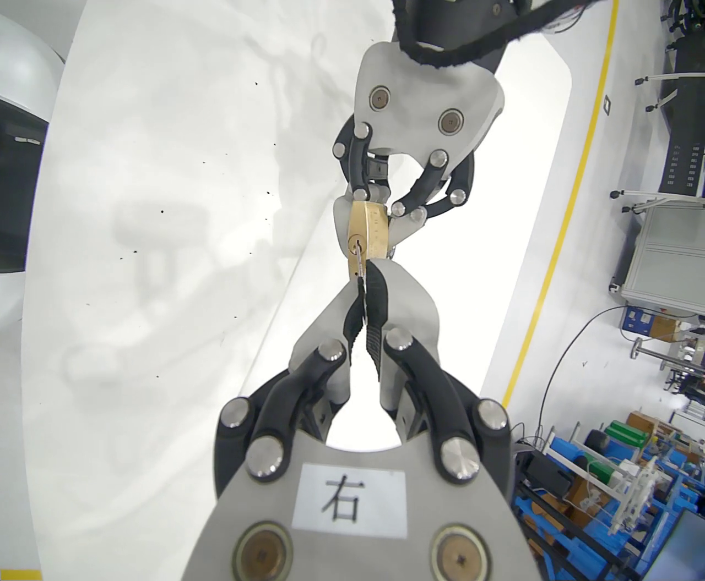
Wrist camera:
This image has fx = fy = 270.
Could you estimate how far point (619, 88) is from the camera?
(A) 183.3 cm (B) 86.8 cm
A
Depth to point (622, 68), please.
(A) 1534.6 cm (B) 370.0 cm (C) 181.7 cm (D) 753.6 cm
C
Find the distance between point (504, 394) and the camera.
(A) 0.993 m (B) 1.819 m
B
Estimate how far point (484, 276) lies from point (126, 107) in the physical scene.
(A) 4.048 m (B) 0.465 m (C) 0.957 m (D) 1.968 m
B
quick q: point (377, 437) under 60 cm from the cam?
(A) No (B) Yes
B
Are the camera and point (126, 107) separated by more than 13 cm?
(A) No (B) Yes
B
